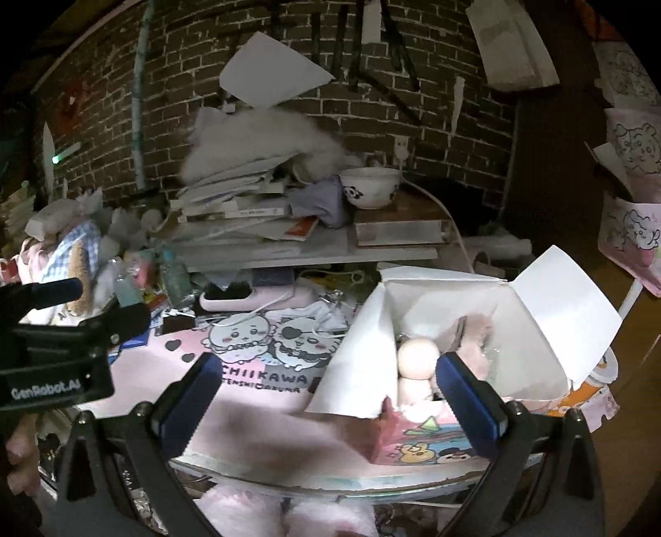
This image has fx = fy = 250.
Q1. Need depth of the surface at (x=338, y=231) from the camera. Roughly is fine.
A1. It's roughly 45 cm from the lens.

Q2. How far into the scene is the surface at (x=135, y=258), counting from the camera? Roughly is fine.
A2. Roughly 38 cm.

Q3. between the surface at (x=484, y=302) and the round beige ball located at (x=417, y=357) which is further from camera
A3. My answer is the surface at (x=484, y=302).

